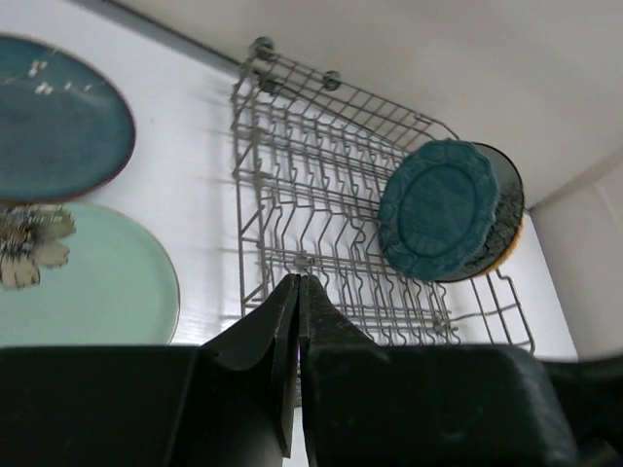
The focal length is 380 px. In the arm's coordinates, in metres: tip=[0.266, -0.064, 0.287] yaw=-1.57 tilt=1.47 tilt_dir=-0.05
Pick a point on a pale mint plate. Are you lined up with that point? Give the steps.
Pale mint plate: pixel (113, 296)
Where the gripper would land if lowered straight down: (160, 395)
Gap right in the picture ≈ -0.064 m
Gap up in the picture ≈ 0.086 m
Picture right, in the arm's axes = (cos(yaw), sin(yaw)) = (cos(-1.57), sin(-1.57)) = (0.001, -1.000)
Picture up, in the arm's axes = (-sin(yaw), cos(yaw)) = (1.000, 0.001)
Move = gap right × picture right + gap up × picture up = -0.064 × (0.001, -1.000) + 0.086 × (1.000, 0.001) = (0.086, 0.064) m
Target = tip + move = (0.266, -0.064) + (0.086, 0.064) = (0.352, 0.000) m
Length of the move = √(0.086² + 0.064²) = 0.107 m
Lined up (within 0.02 m)? 0.107 ≥ 0.02, so no
